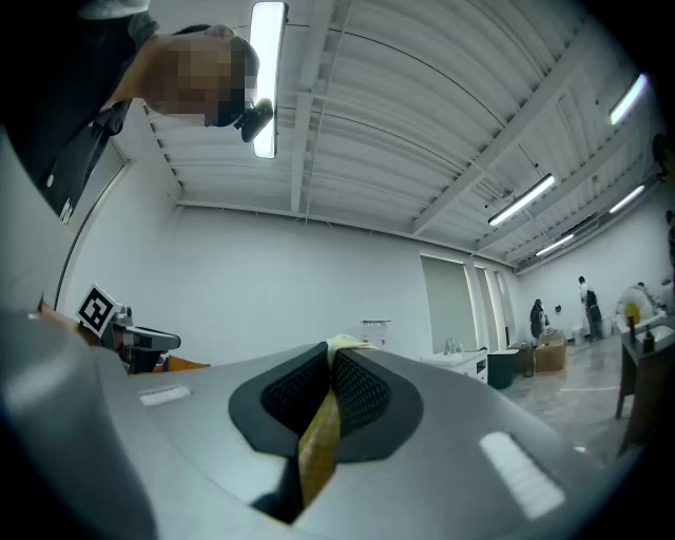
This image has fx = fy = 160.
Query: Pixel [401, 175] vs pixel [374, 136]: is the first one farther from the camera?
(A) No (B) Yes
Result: (B)
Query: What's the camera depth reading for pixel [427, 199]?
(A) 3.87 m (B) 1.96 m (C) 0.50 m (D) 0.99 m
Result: (B)
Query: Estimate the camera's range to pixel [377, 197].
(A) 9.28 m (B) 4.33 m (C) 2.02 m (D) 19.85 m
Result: (C)
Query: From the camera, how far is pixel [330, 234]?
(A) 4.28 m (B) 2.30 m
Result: (B)
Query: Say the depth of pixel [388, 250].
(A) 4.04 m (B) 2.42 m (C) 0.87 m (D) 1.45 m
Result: (B)
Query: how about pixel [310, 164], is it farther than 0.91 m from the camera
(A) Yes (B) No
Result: (A)
